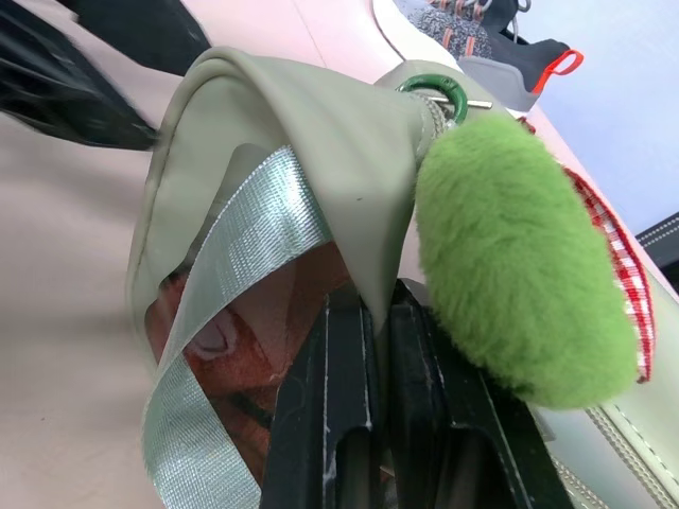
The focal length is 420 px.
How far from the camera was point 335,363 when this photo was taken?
0.065 meters

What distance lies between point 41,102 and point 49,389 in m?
0.108

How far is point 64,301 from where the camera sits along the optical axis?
0.178m

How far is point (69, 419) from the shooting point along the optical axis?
6.19 inches

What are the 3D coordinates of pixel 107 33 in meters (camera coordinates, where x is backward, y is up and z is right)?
(-0.143, 0.076, -0.078)

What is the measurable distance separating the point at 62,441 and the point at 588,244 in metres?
0.180

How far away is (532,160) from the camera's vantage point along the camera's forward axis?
0.062m

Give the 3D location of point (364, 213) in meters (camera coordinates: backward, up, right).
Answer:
(-0.075, 0.007, 0.005)

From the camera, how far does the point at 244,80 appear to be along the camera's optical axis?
90 millimetres

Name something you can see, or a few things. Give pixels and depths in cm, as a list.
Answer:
- green plush keychain (521, 278): 5.6 cm

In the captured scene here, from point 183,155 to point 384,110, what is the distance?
63 millimetres

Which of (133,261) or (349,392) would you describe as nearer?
(349,392)

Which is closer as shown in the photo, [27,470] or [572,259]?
[572,259]

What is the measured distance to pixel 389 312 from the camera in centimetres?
7.8

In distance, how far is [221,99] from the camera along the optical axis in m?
0.102

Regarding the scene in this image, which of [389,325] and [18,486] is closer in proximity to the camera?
[389,325]

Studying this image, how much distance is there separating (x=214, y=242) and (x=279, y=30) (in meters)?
0.361

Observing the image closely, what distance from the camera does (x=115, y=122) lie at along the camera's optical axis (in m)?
0.128
